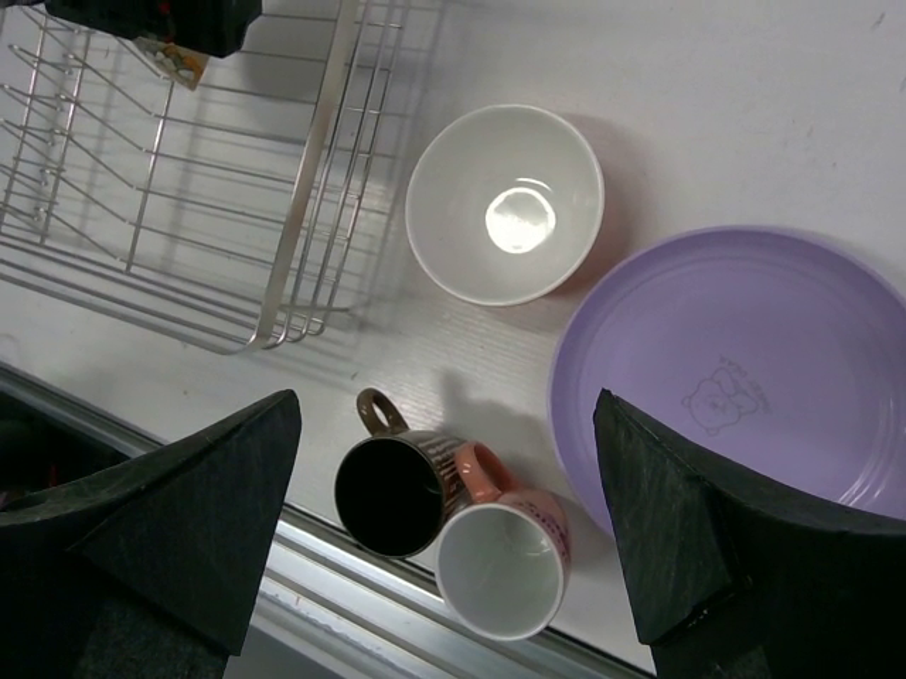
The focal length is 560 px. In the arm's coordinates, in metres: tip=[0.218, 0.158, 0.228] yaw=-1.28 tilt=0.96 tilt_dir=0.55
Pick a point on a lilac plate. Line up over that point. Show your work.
Lilac plate: pixel (736, 368)
Going straight down, the gripper lands at: (576, 379)
Error right in the image ≈ 0.092 m
Error up in the image ≈ 0.007 m
Image right, in the arm's axes = (cos(yaw), sin(yaw)) = (cos(-1.28), sin(-1.28)) = (0.287, -0.958)
Image up, in the arm's axes = (-sin(yaw), cos(yaw)) = (0.958, 0.287)
Move = error right * image right + error up * image up = 0.092 * (0.287, -0.958) + 0.007 * (0.958, 0.287) = (0.033, -0.086) m
New position = tip + move = (0.218, 0.158) + (0.033, -0.086) = (0.251, 0.072) m
Distance to move = sqrt(0.033^2 + (-0.086)^2) = 0.092 m
Lined up to begin with (within 0.02 m)? 0.092 >= 0.02, so no
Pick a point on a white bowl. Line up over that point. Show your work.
White bowl: pixel (506, 202)
Going straight down, the gripper lands at: (576, 379)
Error right in the image ≈ -0.047 m
Error up in the image ≈ 0.116 m
Image right, in the arm's axes = (cos(yaw), sin(yaw)) = (cos(-1.28), sin(-1.28)) = (0.287, -0.958)
Image up, in the arm's axes = (-sin(yaw), cos(yaw)) = (0.958, 0.287)
Move = error right * image right + error up * image up = -0.047 * (0.287, -0.958) + 0.116 * (0.958, 0.287) = (0.098, 0.078) m
New position = tip + move = (0.218, 0.158) + (0.098, 0.078) = (0.316, 0.236) m
Distance to move = sqrt(0.098^2 + 0.078^2) = 0.125 m
Lined up to begin with (within 0.02 m)? 0.125 >= 0.02, so no
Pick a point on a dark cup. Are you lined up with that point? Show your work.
Dark cup: pixel (390, 495)
Going straight down, the gripper lands at: (576, 379)
Error right in the image ≈ -0.107 m
Error up in the image ≈ -0.071 m
Image right, in the arm's axes = (cos(yaw), sin(yaw)) = (cos(-1.28), sin(-1.28)) = (0.287, -0.958)
Image up, in the arm's axes = (-sin(yaw), cos(yaw)) = (0.958, 0.287)
Move = error right * image right + error up * image up = -0.107 * (0.287, -0.958) + (-0.071) * (0.958, 0.287) = (-0.099, 0.082) m
New position = tip + move = (0.218, 0.158) + (-0.099, 0.082) = (0.119, 0.240) m
Distance to move = sqrt((-0.099)^2 + 0.082^2) = 0.129 m
Lined up (within 0.02 m)? 0.129 >= 0.02, so no
